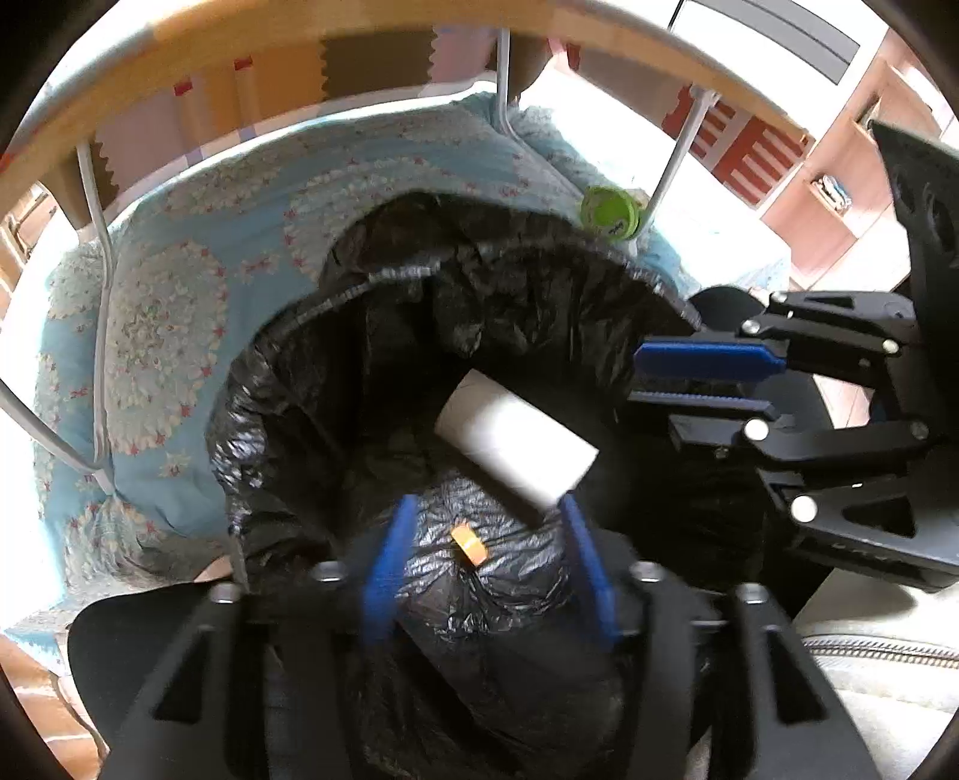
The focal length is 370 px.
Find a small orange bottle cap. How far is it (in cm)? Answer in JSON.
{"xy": [469, 543], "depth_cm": 24.5}
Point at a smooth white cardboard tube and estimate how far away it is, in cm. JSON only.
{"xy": [515, 447], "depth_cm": 25.7}
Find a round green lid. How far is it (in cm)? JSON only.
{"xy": [609, 210], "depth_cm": 37.8}
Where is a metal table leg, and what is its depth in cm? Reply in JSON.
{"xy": [677, 156], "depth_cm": 27.5}
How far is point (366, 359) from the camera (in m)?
0.14
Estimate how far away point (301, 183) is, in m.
0.33
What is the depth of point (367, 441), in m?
0.26
